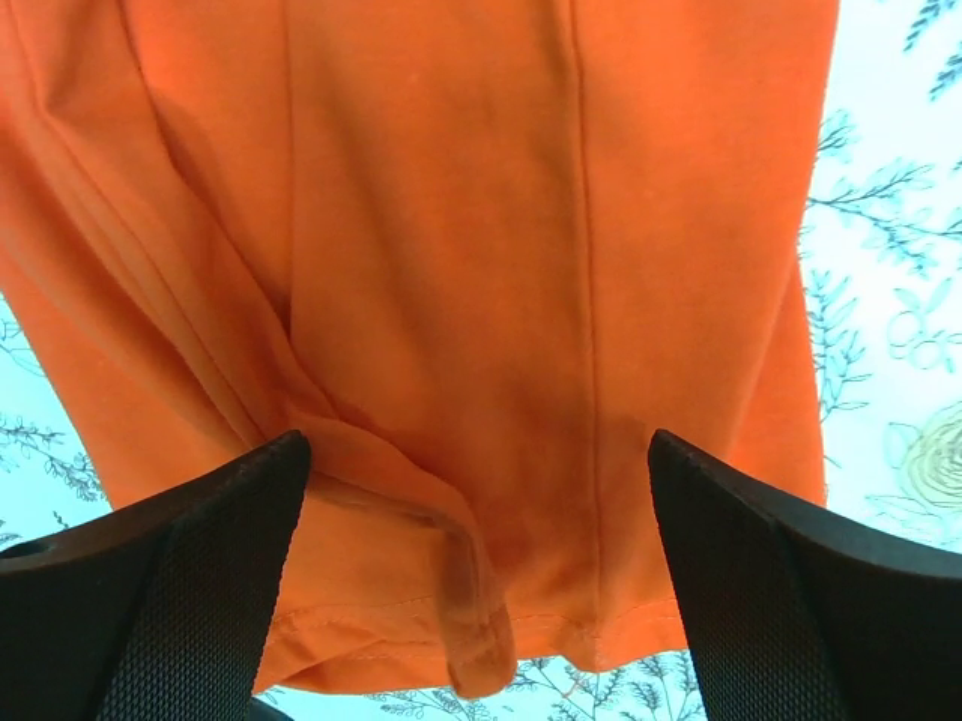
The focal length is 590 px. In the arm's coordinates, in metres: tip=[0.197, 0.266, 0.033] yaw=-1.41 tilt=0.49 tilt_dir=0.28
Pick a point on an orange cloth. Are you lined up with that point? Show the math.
Orange cloth: pixel (469, 241)
Going straight down, the gripper lands at: (479, 421)
Offset right in the picture ≈ -0.002 m
Offset up in the picture ≈ 0.048 m
Picture right, in the arm's axes = (cos(yaw), sin(yaw)) = (cos(-1.41), sin(-1.41)) = (0.160, -0.987)
Picture up, in the arm's axes = (-sin(yaw), cos(yaw)) = (0.987, 0.160)
Move = offset right × picture right + offset up × picture up = -0.002 × (0.160, -0.987) + 0.048 × (0.987, 0.160) = (0.047, 0.010) m
New position = tip + move = (0.197, 0.266) + (0.047, 0.010) = (0.244, 0.276) m
Length of the move = √(0.047² + 0.010²) = 0.048 m
Lined up (within 0.02 m)? 0.048 ≥ 0.02, so no
